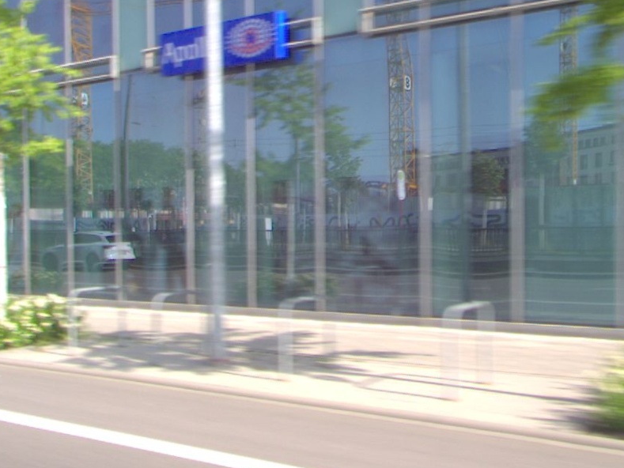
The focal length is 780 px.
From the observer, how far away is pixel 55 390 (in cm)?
818

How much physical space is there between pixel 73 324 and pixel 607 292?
12.9 meters

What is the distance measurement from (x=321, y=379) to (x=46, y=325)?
17.1 ft

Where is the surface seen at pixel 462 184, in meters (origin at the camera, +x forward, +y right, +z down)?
(15.37, 3.01, -0.95)

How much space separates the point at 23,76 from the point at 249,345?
4752 mm

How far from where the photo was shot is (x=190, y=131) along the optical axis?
14890 mm

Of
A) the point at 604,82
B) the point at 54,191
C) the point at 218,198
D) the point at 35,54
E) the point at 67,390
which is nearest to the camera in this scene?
the point at 604,82

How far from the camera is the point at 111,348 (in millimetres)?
11046

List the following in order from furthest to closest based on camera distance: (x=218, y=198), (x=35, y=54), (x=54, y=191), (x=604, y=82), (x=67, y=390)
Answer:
(x=54, y=191), (x=35, y=54), (x=218, y=198), (x=67, y=390), (x=604, y=82)

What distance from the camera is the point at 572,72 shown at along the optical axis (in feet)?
23.1

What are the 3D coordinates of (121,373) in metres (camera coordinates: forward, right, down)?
(9.13, -2.18, 1.54)

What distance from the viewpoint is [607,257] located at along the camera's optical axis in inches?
1125

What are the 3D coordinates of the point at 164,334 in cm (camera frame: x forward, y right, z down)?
(1218, -226, 150)

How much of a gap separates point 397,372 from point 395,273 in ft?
60.0

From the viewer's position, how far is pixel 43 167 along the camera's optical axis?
2427cm

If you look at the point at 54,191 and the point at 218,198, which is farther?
the point at 54,191

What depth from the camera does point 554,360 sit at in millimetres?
9118

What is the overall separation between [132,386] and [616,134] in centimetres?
691

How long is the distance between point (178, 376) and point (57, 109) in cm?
508

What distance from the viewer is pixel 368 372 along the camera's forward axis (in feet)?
28.9

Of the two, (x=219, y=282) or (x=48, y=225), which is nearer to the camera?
(x=219, y=282)

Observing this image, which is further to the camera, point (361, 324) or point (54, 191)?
point (54, 191)

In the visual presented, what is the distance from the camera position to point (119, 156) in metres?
16.1
